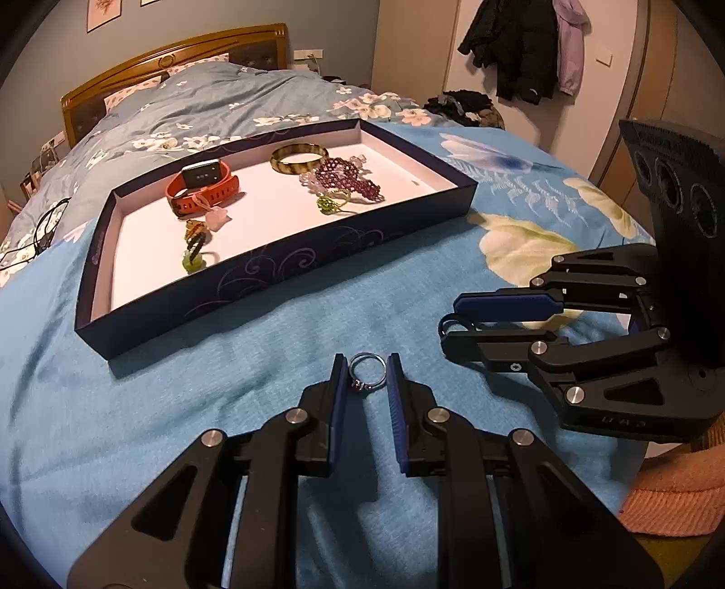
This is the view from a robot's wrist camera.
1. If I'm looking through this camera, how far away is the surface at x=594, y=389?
Approximately 0.068 m.
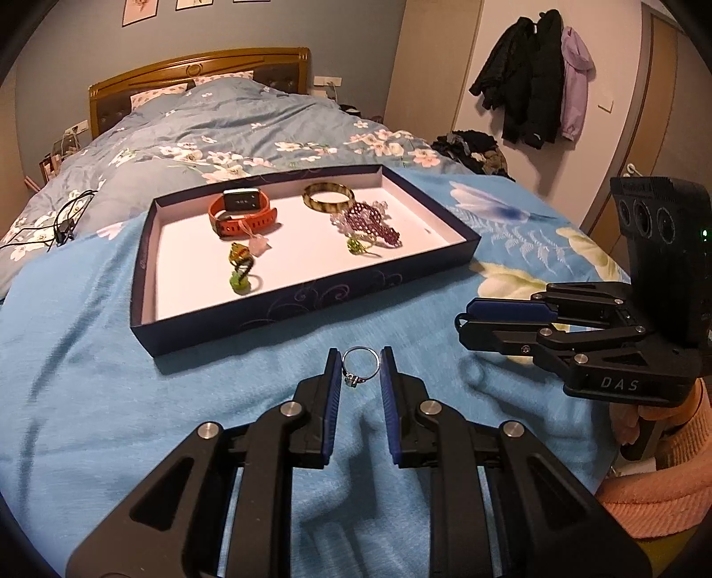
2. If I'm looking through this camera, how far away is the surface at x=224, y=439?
Approximately 0.065 m.
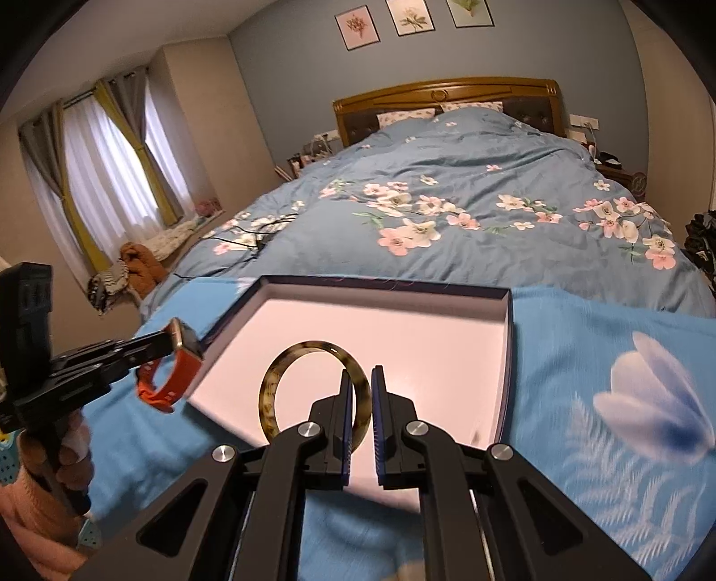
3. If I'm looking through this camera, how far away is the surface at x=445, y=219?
Approximately 0.609 m.
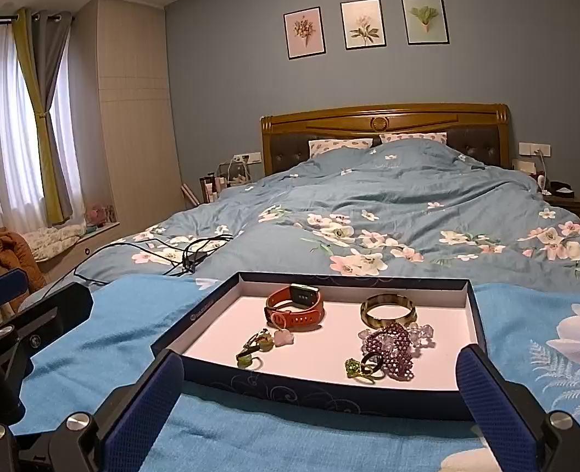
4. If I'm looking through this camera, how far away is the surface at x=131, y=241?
Approximately 1.078 m.
